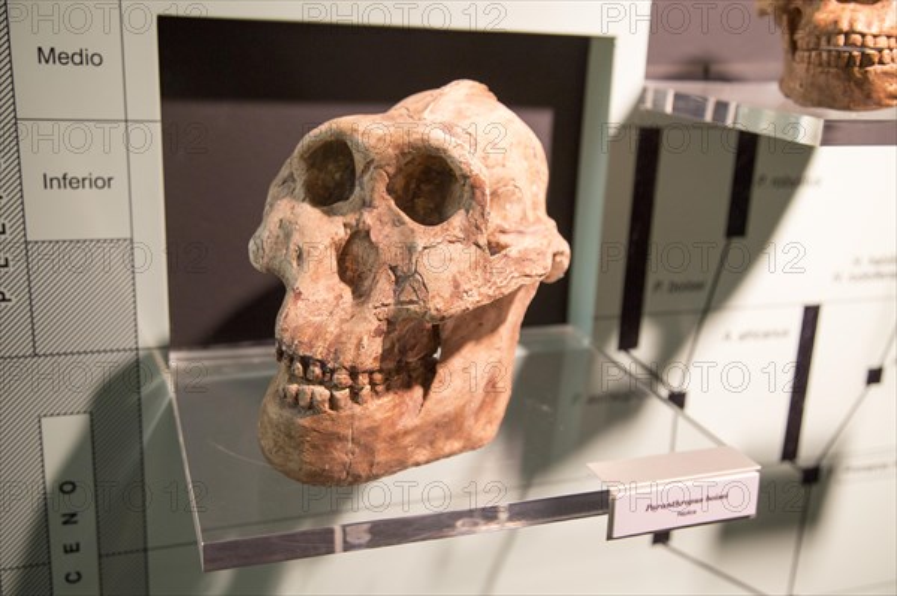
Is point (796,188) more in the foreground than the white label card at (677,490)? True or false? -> false
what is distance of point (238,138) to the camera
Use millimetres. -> 845 millimetres
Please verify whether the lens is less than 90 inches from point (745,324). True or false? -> true
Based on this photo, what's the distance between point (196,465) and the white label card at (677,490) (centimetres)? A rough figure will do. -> 24 centimetres
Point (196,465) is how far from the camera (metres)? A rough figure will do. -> 0.78 metres
